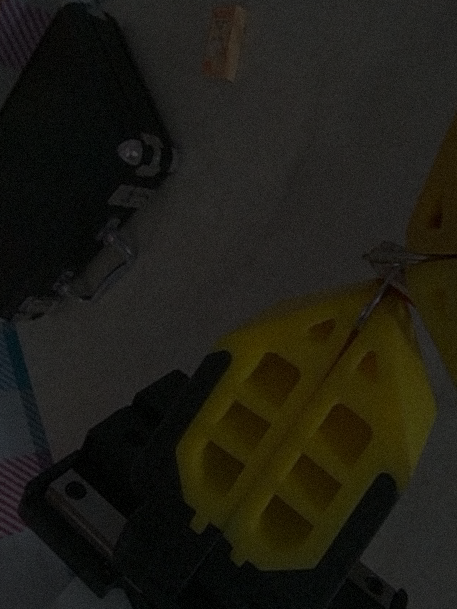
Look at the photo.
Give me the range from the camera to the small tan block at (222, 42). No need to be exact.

18 inches

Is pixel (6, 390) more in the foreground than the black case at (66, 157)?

No

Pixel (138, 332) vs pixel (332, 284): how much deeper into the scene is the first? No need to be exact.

6 inches

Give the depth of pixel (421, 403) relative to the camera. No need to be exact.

5 inches

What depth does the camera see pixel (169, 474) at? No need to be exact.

5 inches

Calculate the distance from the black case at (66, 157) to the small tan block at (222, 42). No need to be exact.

7 inches

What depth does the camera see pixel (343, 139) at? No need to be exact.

16 inches

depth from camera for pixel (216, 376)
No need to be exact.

5 inches

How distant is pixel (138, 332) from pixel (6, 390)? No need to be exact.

11 inches

